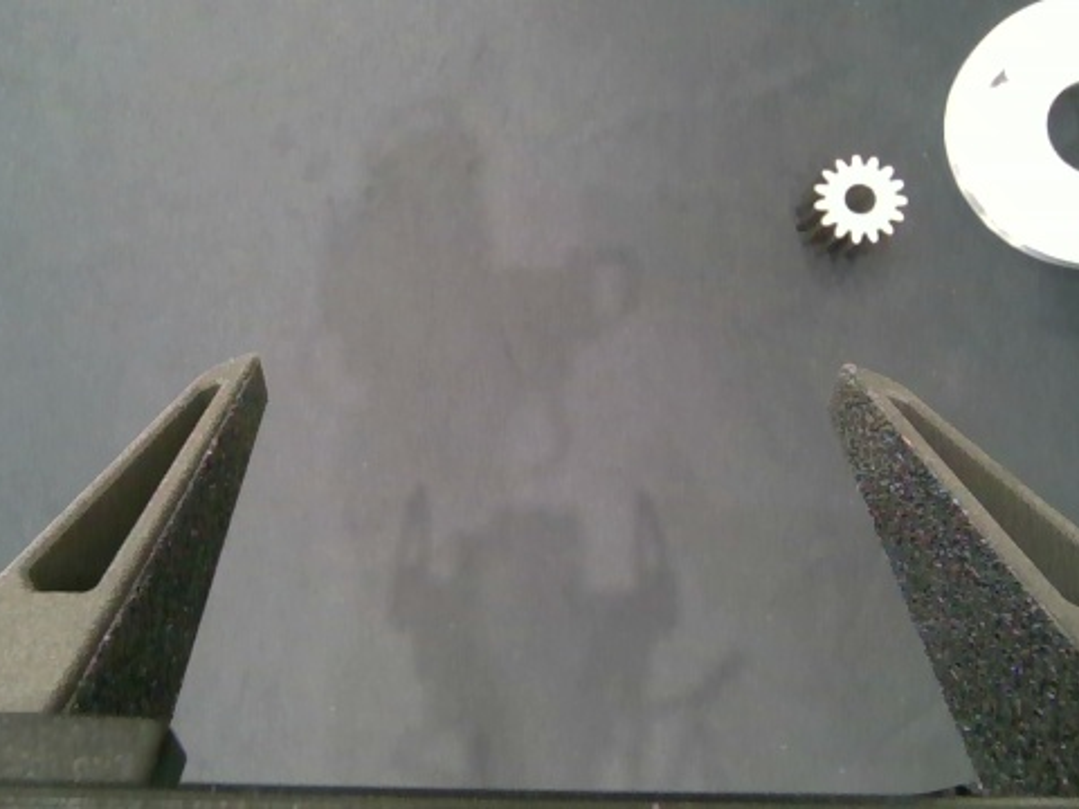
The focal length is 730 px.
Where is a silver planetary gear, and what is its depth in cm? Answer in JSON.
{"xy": [855, 205], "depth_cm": 35.3}
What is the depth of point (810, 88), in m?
0.367
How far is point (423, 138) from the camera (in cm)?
37.2
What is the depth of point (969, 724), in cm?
8.8
